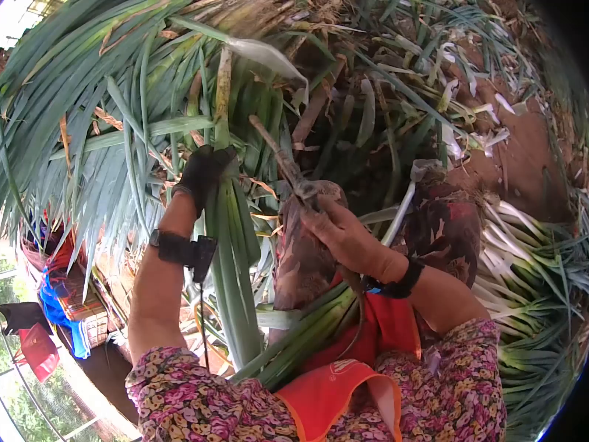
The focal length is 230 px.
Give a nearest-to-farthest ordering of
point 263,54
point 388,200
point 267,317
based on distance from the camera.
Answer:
point 267,317 < point 263,54 < point 388,200

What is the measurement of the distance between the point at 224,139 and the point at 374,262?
0.992 ft

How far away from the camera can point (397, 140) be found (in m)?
0.606

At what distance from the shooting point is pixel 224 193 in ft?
1.129

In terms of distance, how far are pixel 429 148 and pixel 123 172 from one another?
2.810ft

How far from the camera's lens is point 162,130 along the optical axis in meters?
0.357

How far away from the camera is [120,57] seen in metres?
0.259

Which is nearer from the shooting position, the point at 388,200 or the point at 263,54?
the point at 263,54

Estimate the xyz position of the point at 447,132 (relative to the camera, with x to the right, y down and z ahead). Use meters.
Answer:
(0.519, -0.291, 0.586)

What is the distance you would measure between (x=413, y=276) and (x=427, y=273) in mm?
19

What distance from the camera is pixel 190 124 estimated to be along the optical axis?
1.152ft

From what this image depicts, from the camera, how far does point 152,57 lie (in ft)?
1.100

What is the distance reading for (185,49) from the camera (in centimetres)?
35.6

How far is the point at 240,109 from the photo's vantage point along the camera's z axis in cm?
43.7

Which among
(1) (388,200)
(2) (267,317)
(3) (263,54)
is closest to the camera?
(2) (267,317)

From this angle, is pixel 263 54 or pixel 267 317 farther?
pixel 263 54

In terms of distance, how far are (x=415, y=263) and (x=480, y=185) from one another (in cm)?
65.6

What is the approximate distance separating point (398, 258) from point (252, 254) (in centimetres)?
22.0

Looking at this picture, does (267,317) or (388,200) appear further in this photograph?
(388,200)

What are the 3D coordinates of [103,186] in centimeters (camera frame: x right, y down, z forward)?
(-41.7, -8.0, 36.3)

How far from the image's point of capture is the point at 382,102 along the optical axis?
0.594 m

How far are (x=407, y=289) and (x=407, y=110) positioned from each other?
559mm

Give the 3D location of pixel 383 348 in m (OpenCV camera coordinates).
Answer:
(0.154, 0.209, 0.314)
